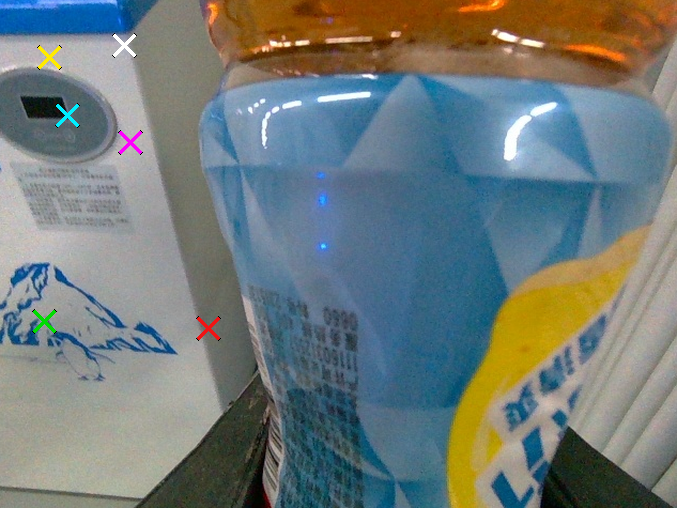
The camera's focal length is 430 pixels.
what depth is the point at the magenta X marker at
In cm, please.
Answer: about 34.9 cm
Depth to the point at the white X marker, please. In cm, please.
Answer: about 31.0 cm
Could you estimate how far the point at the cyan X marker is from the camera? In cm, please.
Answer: about 32.9 cm
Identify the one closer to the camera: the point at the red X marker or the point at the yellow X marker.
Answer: the point at the yellow X marker
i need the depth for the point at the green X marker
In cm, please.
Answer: about 47.6 cm
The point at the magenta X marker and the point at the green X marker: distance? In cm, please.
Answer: about 26.5 cm
